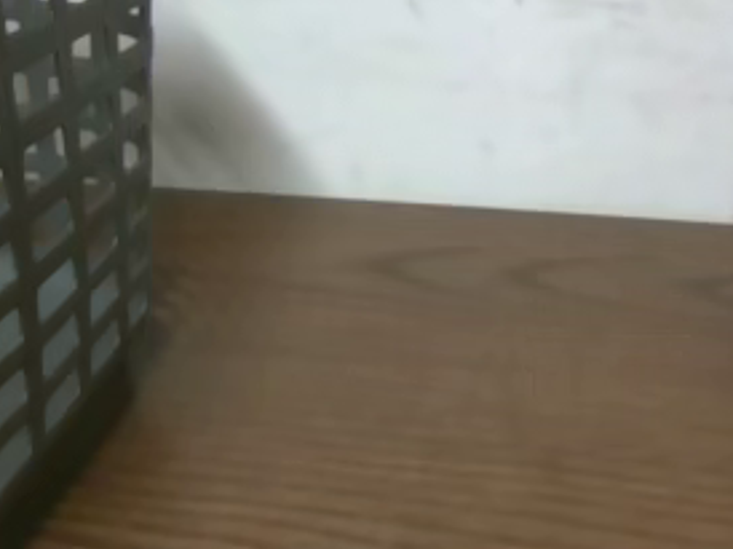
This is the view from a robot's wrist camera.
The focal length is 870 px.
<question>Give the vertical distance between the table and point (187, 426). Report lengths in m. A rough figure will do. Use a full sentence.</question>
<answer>Point (187, 426) is 0.00 metres above the table.</answer>
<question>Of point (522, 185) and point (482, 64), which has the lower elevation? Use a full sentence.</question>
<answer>Of point (522, 185) and point (482, 64), point (522, 185) is lower.</answer>
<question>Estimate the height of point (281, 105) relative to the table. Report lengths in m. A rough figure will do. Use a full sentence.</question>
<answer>Point (281, 105) is 0.06 metres above the table.</answer>
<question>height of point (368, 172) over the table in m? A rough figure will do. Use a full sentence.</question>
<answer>Relative to the table, the height of point (368, 172) is 0.02 metres.</answer>
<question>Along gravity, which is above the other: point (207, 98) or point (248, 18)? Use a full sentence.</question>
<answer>The one that's higher is point (248, 18).</answer>
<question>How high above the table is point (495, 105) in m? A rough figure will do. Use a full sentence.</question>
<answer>Measured up from the table, point (495, 105) is at 0.07 metres.</answer>
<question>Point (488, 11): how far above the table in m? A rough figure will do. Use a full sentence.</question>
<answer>Relative to the table, the height of point (488, 11) is 0.13 metres.</answer>
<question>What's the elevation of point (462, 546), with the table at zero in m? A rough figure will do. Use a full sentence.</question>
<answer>Measured up from the table, point (462, 546) is at 0.00 metres.</answer>
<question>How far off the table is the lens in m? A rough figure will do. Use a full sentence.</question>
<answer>The camera is 0.24 metres above the table.</answer>
